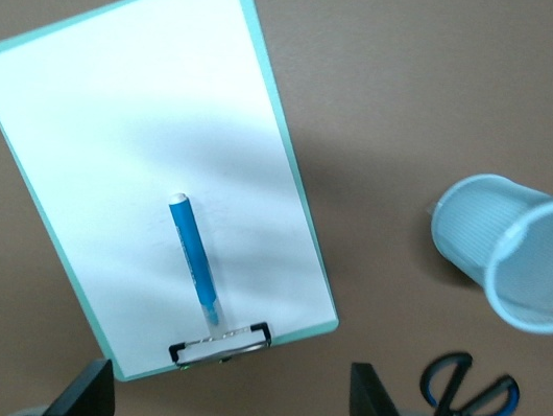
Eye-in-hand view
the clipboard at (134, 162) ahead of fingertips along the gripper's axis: 18cm
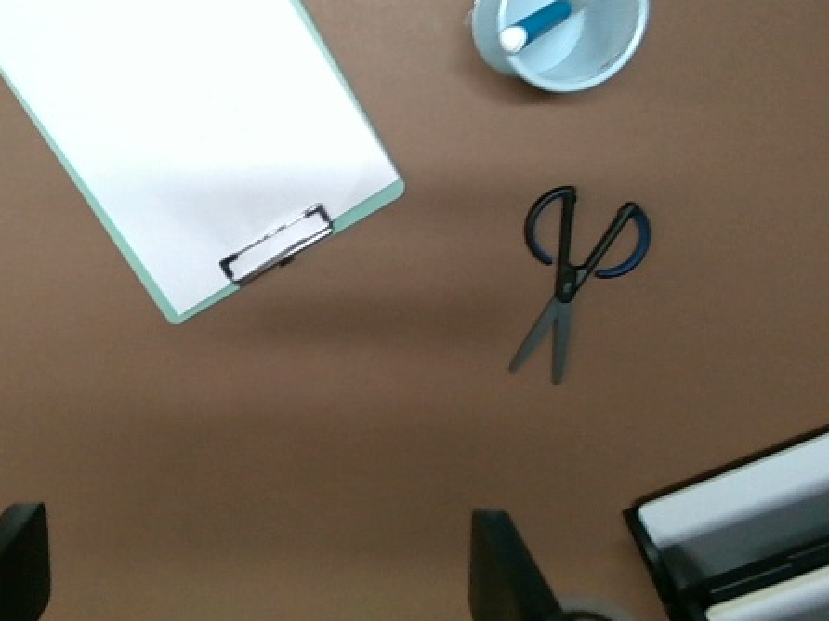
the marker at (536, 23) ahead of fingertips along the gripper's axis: 30cm
